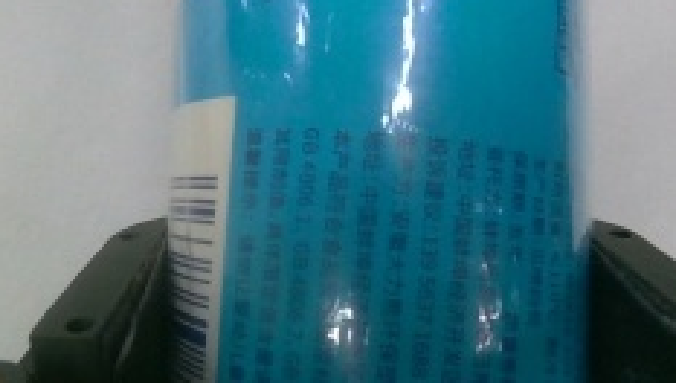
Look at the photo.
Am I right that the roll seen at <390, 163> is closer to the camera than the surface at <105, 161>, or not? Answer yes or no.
yes

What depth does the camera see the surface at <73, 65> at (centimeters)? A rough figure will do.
Estimated at 12 cm.

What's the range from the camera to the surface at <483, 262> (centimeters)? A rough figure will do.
About 6 cm.

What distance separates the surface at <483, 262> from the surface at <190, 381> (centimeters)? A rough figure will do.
Looks like 3 cm.

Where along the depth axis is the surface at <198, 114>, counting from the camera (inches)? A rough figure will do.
The depth is 3 in.

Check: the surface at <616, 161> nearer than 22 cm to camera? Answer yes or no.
yes

